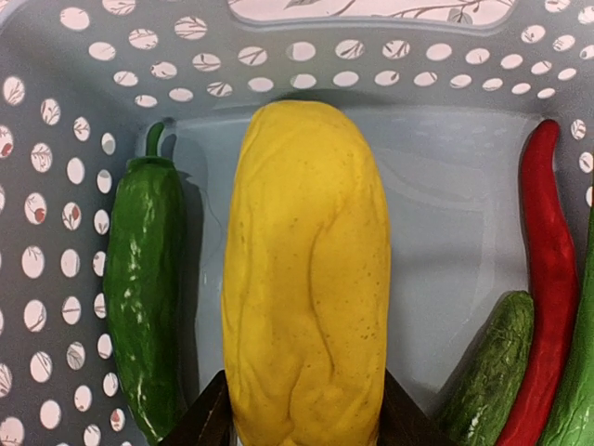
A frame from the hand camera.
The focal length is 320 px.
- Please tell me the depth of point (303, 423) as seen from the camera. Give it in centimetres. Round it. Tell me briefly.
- Point (303, 423) is at a depth of 7 cm.
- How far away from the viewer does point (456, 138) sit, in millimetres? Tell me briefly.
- The camera is separated from point (456, 138) by 116 mm.
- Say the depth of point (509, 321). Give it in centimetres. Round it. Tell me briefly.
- In this image, the depth of point (509, 321) is roughly 9 cm.
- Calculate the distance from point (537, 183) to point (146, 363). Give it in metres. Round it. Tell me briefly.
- distance from point (537, 183) to point (146, 363) is roughly 0.16 m
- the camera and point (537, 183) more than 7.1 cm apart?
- Yes
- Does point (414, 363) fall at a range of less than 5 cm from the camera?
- No
